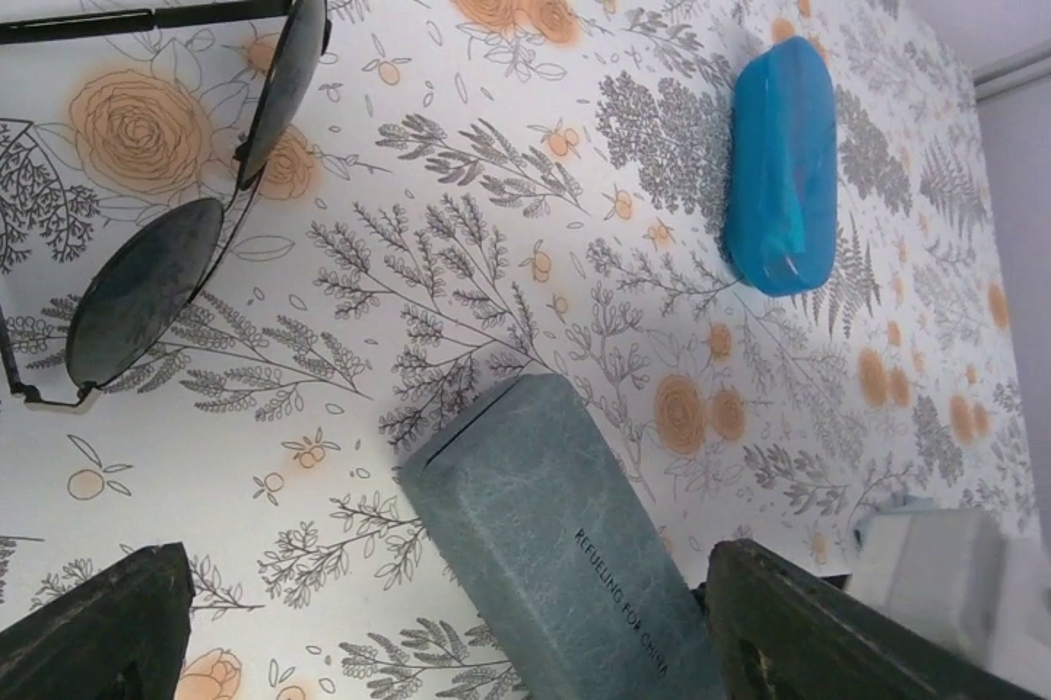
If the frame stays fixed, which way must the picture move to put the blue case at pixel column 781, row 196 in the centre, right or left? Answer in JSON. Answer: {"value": "left"}
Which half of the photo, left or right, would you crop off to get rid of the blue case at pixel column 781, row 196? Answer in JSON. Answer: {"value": "right"}
